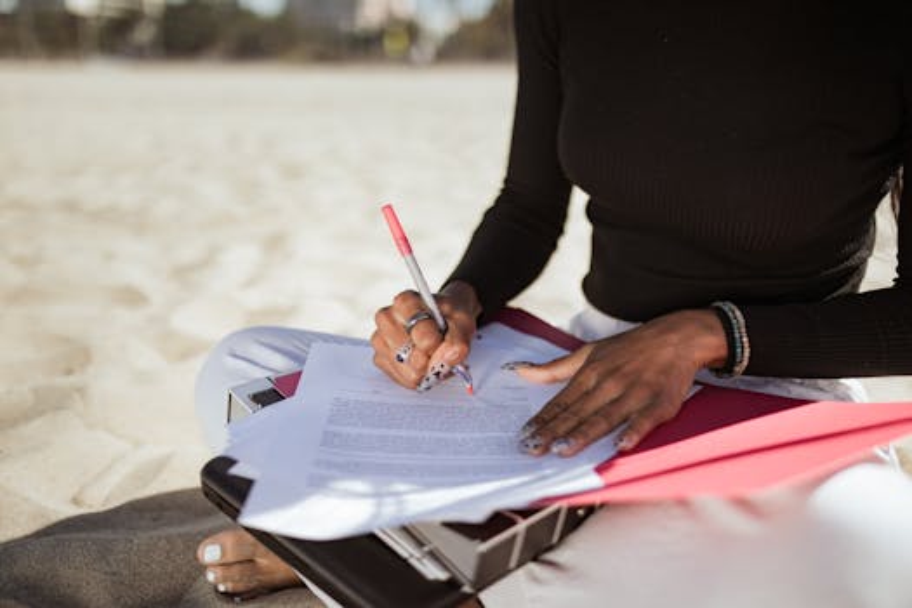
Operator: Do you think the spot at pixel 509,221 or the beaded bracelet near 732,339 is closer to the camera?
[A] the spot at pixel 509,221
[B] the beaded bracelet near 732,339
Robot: B
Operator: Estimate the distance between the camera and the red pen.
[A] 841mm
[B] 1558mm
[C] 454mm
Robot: A
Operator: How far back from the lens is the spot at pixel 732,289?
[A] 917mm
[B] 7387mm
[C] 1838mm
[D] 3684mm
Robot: A
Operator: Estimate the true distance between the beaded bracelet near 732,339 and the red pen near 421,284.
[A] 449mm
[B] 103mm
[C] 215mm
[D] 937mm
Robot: C
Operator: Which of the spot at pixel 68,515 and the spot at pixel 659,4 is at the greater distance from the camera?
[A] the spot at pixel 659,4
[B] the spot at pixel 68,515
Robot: B
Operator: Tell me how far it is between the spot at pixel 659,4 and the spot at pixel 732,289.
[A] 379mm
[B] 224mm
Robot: B
